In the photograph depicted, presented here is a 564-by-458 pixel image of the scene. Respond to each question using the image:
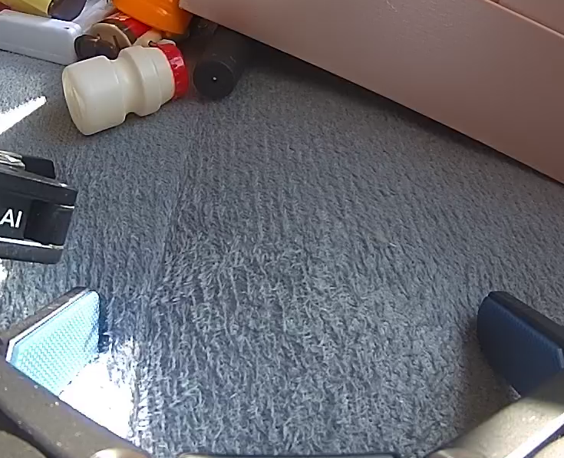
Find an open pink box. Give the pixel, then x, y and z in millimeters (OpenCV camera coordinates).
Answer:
(436, 26), at (52, -67, 178)

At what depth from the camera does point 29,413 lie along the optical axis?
0.066m

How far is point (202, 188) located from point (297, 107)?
2.25 inches

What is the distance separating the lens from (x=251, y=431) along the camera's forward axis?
0.402 feet

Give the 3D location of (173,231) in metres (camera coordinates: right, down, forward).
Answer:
(-0.032, 0.001, 0.166)

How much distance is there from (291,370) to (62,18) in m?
0.186

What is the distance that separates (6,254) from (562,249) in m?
0.160

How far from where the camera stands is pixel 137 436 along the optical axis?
0.118 m

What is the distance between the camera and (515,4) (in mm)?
160

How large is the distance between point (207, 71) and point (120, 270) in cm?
8.8

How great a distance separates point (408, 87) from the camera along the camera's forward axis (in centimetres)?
19.8

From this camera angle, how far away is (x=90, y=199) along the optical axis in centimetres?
17.2

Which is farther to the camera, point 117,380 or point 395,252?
point 395,252

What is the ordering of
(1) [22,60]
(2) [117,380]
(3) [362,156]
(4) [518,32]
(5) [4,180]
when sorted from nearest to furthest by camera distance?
(5) [4,180] < (2) [117,380] < (4) [518,32] < (3) [362,156] < (1) [22,60]

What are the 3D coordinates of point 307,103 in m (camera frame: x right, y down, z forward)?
(0.010, -0.048, 0.217)

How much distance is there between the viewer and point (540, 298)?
0.509 feet

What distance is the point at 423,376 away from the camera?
13.5 cm

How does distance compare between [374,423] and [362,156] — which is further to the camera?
[362,156]
